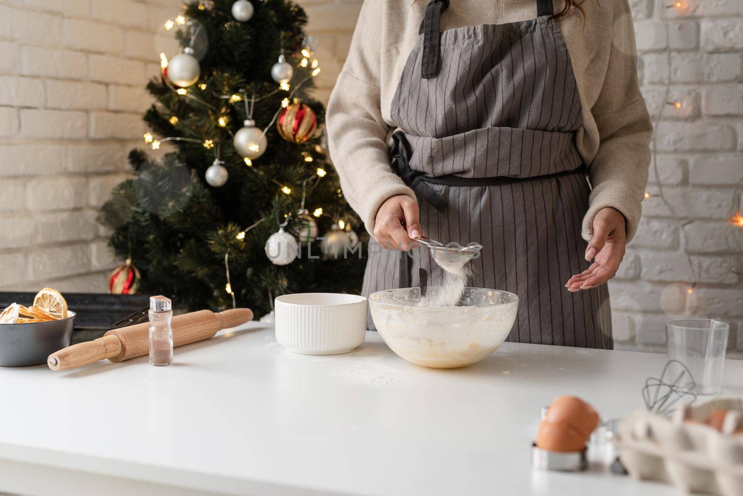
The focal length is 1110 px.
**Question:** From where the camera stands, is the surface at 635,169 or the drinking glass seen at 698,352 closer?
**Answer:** The drinking glass seen at 698,352

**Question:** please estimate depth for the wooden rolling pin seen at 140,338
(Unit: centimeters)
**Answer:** 174.3 centimeters

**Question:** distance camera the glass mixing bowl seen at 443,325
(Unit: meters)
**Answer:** 1.622 meters

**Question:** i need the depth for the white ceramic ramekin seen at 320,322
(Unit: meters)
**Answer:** 1.742 meters

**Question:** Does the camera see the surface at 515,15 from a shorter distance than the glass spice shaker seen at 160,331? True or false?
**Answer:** False

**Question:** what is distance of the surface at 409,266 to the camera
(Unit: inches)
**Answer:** 80.7 inches

